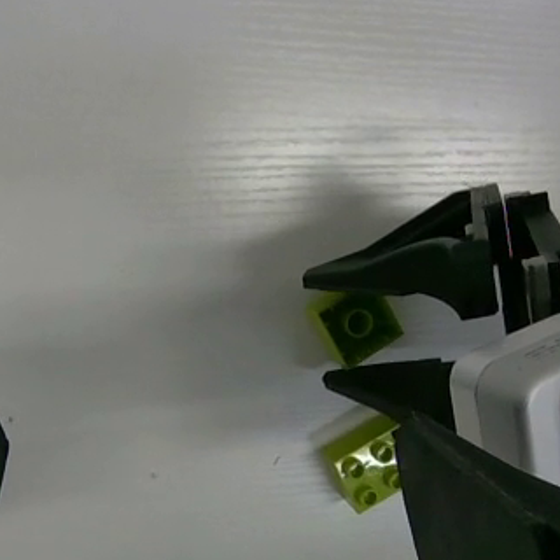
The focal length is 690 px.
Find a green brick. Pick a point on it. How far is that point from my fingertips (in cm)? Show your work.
Where the fingertips would meet: pixel (197, 432), depth ≈ 14.9 cm
Green brick: pixel (356, 324), depth ≈ 31.1 cm
Ahead = object depth - fingertip depth = 31.1 - 14.9 = 16.2 cm
Right of the fingertips ≈ 6.4 cm
Down from the fingertips ≈ -2.9 cm
Total distance = sqrt(ahead^2 + right^2 + down^2) = sqrt(16.2^2 + 6.4^2 + (-2.9)^2) = 17.7 cm
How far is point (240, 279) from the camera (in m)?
0.314
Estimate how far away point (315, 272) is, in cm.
29.5
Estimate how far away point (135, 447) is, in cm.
31.9
